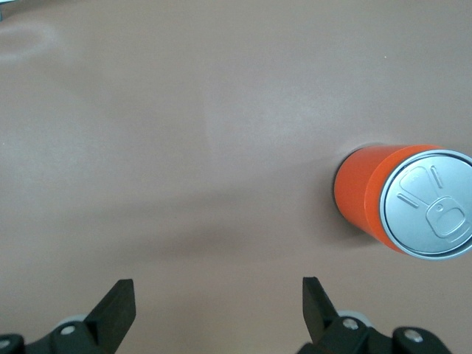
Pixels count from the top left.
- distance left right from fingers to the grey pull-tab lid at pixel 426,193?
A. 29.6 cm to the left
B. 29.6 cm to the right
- B. 29.6 cm to the right
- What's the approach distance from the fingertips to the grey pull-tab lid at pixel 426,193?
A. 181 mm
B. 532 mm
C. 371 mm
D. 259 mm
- D. 259 mm
